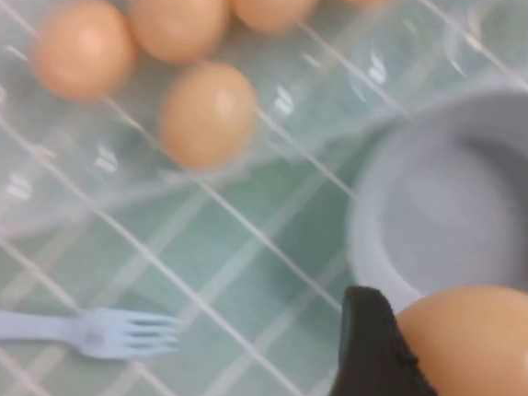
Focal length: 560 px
Looking at the picture, what's the actual width of the orange-tan egg at (208, 115)?
Answer: 4.4cm
What is the depth value of the orange-tan egg at (208, 115)?
Answer: 24.8cm
